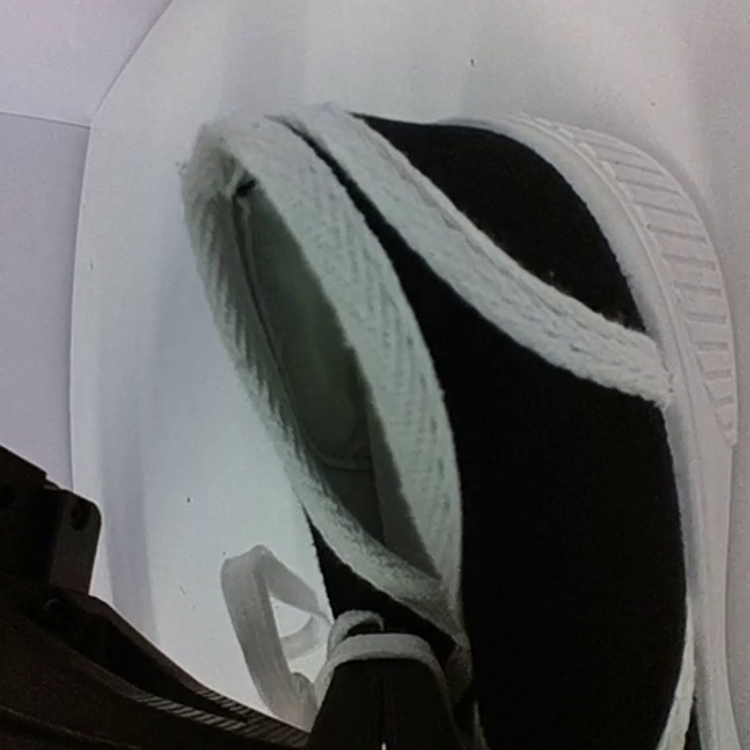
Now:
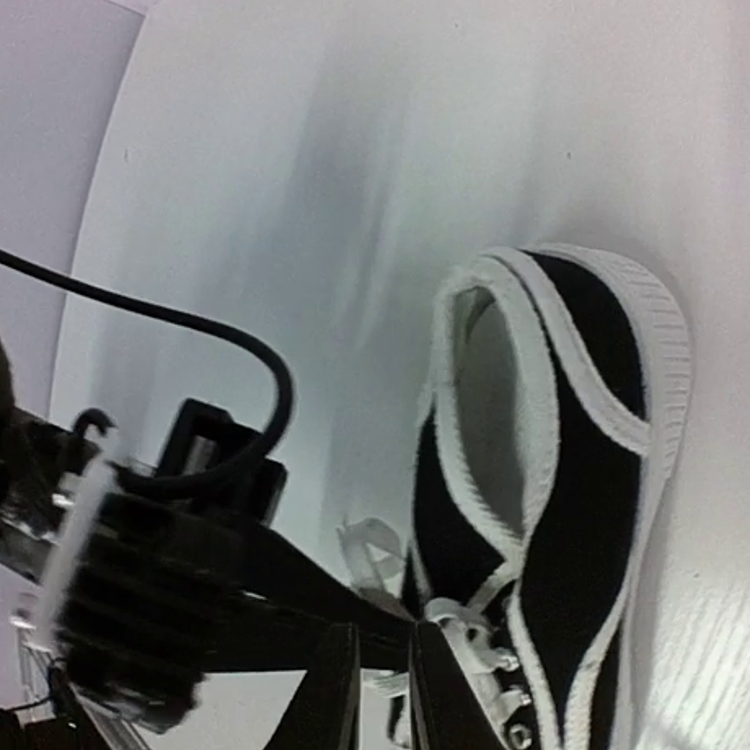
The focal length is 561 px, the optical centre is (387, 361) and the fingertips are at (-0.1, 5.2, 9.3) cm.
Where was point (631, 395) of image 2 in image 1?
[595, 286]
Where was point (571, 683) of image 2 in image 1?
out of view
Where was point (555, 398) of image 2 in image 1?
[403, 305]
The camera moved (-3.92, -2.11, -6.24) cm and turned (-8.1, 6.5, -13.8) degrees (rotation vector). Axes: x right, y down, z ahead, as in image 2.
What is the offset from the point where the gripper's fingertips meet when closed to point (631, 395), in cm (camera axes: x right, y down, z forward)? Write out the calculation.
Match in image 1: (595, 286)
Lens distortion: noticeable, but triangulation still works here
With the camera's turn undone = (595, 286) rotated by (8.1, -6.5, 13.8) degrees = (550, 252)
Disparity in y = 252 - 395 = -143 px
Pixels from centre = 252 - 361 = -109 px
Depth = (focal length · move down - pixels from centre · move ahead) / disparity = (561 · (-2.11) - (-109) · (-6.24)) / (-143) = (-1183.71 - 680.16) / (-143) = -1863.87 / (-143) = 13.0 cm
Right of the camera ≈ 6.0 cm
Down from the camera ≈ 0.8 cm
From the fingertips = (right, down, depth) - fingertips = (6.0, 0.8, 13.0) - (-0.1, 5.2, 9.3) = (6.1, -4.4, 3.7) cm
Is that point where the fingertips would close? no
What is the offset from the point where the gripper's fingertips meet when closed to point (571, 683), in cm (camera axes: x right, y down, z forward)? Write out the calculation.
Match in image 1: out of view, so can't triangulate
Depth ≈ 12.6 cm
Right of the camera ≈ 4.9 cm
Down from the camera ≈ 8.5 cm
From the fingertips = (right, down, depth) - fingertips = (4.9, 8.5, 12.6) - (-0.1, 5.2, 9.3) = (5.0, 3.3, 3.3) cm
Is that point where the fingertips would close? no
